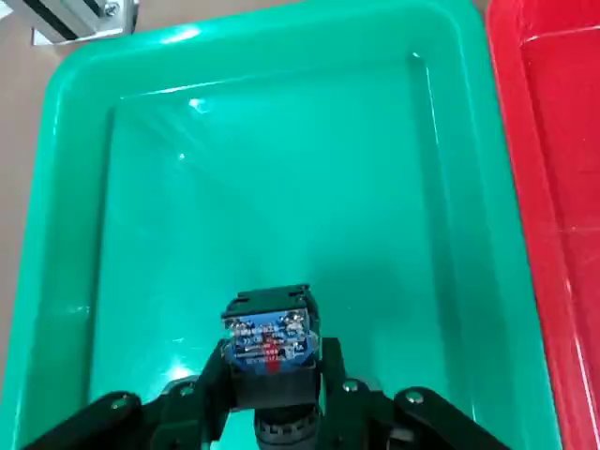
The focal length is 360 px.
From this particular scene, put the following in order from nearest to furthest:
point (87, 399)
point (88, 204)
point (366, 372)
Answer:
point (366, 372) → point (87, 399) → point (88, 204)

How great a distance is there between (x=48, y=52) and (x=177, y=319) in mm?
234

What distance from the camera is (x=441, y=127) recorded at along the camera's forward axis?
0.664 ft

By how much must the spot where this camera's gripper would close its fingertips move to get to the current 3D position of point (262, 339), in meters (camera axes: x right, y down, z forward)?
(-0.006, -0.014, -0.025)

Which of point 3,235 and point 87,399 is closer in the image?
point 87,399

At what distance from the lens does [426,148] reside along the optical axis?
0.205m

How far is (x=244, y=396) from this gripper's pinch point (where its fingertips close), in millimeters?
28

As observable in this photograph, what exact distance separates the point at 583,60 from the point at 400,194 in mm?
127

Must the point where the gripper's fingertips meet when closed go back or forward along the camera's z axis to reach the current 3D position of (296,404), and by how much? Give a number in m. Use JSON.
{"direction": "back", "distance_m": 0.021}

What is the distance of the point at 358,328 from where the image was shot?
0.627 ft

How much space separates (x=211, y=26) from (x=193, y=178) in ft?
0.299

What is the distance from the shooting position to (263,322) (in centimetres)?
13.0

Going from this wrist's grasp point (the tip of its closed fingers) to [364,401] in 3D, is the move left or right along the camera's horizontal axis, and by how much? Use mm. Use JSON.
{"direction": "right", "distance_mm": 26}

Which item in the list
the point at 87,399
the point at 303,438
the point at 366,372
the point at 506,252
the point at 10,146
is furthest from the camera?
the point at 10,146

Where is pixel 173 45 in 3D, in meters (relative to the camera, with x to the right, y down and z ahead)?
(-0.077, -0.110, 0.219)

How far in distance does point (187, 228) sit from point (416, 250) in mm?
135

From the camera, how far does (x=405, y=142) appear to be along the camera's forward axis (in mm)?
208

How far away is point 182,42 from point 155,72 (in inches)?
1.19

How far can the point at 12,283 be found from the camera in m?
0.238

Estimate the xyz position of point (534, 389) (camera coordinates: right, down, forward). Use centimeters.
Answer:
(9.7, 6.8, 14.9)

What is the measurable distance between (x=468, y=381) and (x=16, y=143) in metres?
0.333

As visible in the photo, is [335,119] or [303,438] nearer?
[303,438]

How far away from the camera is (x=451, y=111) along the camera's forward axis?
194mm

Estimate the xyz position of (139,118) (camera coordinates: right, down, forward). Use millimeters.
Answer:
(-110, -74, 246)

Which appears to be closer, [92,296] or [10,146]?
[92,296]

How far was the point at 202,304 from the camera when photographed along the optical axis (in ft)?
0.689

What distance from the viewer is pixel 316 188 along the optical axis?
213 mm
